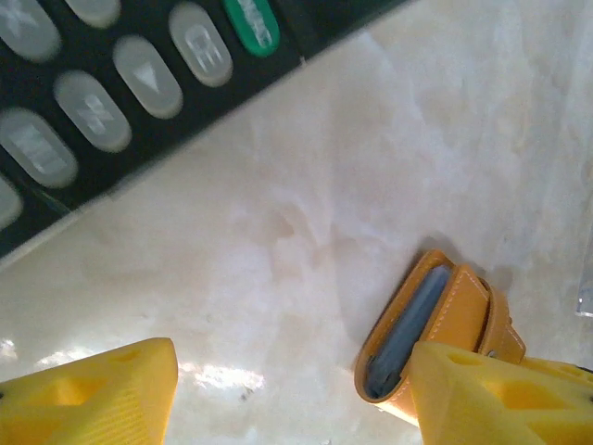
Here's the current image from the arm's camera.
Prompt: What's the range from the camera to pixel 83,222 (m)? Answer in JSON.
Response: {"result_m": 0.100}

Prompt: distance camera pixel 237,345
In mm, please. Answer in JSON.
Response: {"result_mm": 133}

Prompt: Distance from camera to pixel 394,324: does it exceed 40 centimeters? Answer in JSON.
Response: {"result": false}

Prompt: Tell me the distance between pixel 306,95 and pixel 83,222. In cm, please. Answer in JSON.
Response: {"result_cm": 8.0}

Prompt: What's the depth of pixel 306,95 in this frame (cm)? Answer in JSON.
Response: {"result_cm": 12.5}

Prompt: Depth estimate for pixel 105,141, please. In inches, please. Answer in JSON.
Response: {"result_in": 3.2}

